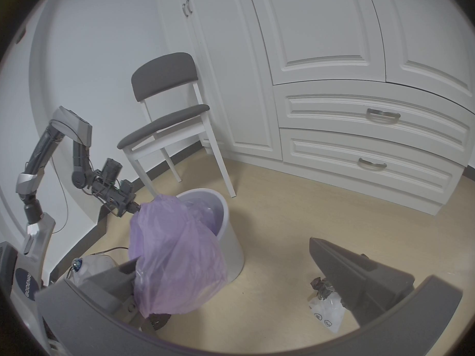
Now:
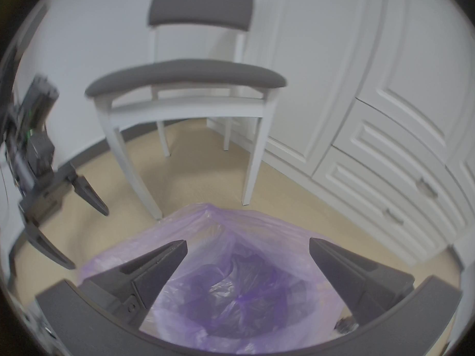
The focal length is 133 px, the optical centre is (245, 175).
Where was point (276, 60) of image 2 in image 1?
[222, 89]
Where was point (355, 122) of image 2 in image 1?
[283, 101]
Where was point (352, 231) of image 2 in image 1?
[339, 195]
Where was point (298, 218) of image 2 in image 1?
[277, 196]
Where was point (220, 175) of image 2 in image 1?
[216, 183]
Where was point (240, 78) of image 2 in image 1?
[180, 118]
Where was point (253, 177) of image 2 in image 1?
[223, 171]
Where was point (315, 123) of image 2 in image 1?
[261, 118]
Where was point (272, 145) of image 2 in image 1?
[247, 149]
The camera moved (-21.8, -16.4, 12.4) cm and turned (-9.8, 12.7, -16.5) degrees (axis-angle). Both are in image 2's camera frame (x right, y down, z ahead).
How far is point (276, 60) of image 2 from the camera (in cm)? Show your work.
In image 1: (222, 89)
Lens distortion: too large to triangulate
Depth by eye ≈ 40.1 cm
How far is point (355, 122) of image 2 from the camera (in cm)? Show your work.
In image 1: (283, 101)
Lens distortion: too large to triangulate
Depth by eye ≈ 33.5 cm
